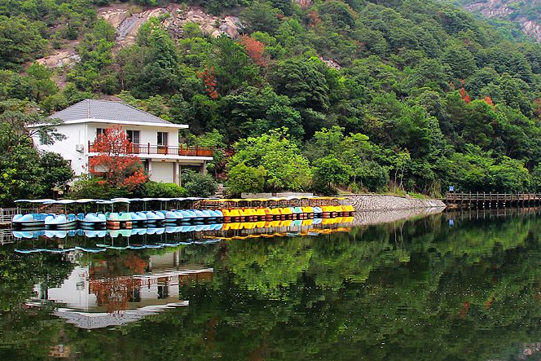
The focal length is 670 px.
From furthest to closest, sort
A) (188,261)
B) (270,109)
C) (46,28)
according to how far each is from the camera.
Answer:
(46,28)
(270,109)
(188,261)

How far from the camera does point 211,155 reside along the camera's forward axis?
159 feet

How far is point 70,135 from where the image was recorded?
42829 millimetres

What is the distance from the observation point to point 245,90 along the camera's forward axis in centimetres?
5475

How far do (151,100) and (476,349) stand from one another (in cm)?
4424

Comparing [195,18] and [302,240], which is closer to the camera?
[302,240]

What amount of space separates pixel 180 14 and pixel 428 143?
31826mm

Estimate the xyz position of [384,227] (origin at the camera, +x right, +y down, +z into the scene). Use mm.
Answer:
(6854, 2848, 40139)

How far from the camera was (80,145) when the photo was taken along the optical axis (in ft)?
138

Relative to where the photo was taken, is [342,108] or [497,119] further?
[497,119]

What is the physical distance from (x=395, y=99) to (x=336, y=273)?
45994 millimetres

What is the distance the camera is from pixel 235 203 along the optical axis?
45.0 m

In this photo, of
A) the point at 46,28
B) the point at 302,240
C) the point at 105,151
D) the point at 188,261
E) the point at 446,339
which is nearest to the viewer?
the point at 446,339

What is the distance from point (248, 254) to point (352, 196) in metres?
27.5

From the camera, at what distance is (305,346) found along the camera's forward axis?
12.8 meters

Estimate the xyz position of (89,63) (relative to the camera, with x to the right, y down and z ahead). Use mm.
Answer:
(-15232, -9941, 59705)

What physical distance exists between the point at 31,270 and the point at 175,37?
53.2 m

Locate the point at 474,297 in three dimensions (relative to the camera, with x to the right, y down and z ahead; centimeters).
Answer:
(548, 316, 1759)

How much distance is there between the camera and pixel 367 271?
22.1 m

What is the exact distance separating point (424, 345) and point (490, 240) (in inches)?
851

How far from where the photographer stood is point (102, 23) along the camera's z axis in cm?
6900

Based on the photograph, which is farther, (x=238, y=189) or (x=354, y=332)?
(x=238, y=189)

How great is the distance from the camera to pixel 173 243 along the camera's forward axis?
3030 centimetres
